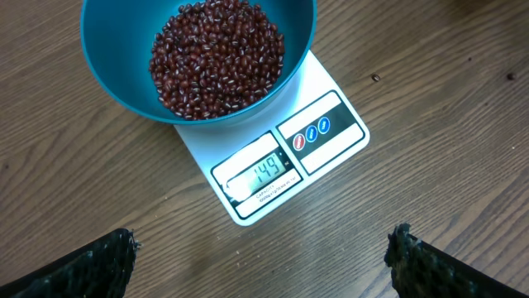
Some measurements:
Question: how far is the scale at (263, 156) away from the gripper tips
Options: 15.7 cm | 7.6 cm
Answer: 15.7 cm

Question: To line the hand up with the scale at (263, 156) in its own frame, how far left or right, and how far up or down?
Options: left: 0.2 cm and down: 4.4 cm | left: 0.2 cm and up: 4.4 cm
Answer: left: 0.2 cm and down: 4.4 cm

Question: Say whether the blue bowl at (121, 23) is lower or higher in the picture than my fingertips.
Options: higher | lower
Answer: higher

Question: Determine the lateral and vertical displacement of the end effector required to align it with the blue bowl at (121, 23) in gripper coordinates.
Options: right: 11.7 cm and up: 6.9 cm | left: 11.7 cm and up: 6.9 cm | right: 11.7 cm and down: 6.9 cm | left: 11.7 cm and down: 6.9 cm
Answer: left: 11.7 cm and up: 6.9 cm

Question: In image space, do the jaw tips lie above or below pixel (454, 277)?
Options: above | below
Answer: above

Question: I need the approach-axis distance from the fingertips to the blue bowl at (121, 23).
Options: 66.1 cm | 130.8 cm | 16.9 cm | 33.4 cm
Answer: 16.9 cm

